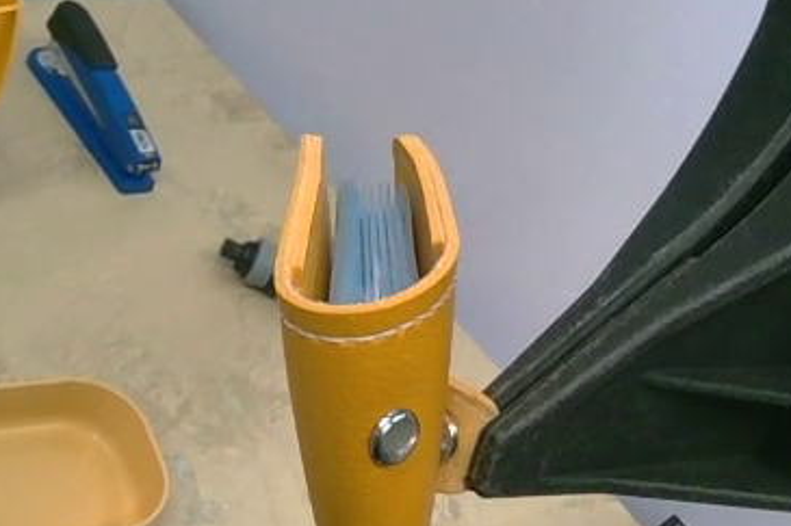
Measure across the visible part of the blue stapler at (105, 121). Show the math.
Physical size: about 15.0 cm
Endpoints: (47, 21), (147, 191)
Size in pixels = sqrt((147 - 47)^2 + (191 - 21)^2) = 197 px
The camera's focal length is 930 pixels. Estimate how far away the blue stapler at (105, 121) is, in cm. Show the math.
Depth = focal length * physical size / size in pixels = 930 * 15.0 / 197 = 70.8 cm
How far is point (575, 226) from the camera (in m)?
0.790
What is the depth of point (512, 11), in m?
0.754
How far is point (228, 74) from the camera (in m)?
0.881
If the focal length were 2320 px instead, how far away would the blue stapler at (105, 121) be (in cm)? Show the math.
Depth = focal length * physical size / size in pixels = 2320 * 15.0 / 197 = 176.6 cm
